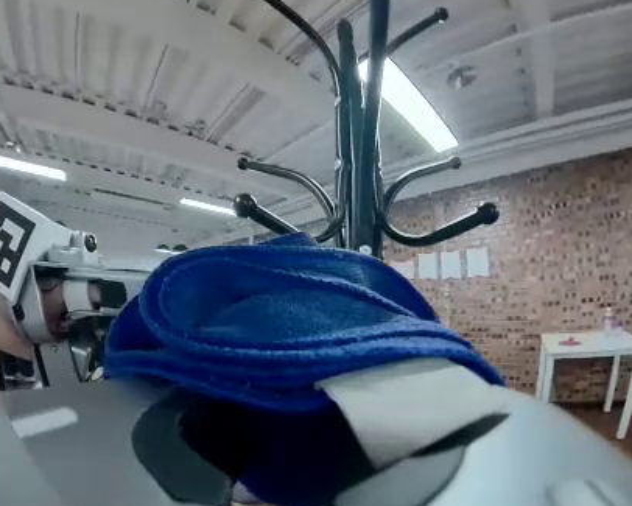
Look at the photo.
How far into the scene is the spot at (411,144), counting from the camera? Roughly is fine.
~2.3 m
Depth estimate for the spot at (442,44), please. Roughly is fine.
~1.1 m
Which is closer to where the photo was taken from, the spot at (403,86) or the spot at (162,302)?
the spot at (162,302)
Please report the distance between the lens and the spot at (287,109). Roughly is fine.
~1.9 m
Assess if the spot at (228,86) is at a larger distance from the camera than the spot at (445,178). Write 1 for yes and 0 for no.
0
